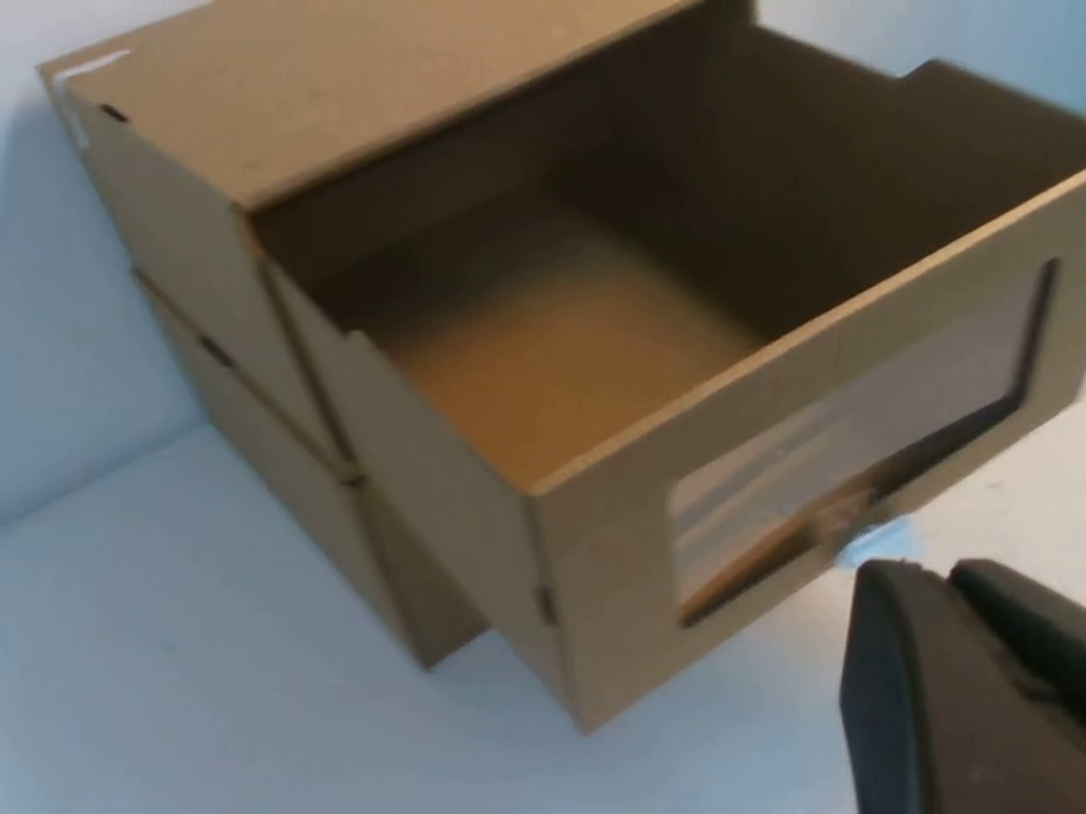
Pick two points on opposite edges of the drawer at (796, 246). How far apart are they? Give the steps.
Physical size ≈ 25.3 cm
Edge pixels: (405, 513), (1019, 95)
Size in pixels = sqrt((1019 - 405)^2 + (513 - 95)^2) = 743 px
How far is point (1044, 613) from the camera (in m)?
0.100
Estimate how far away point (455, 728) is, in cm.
44.2
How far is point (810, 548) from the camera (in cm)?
33.6
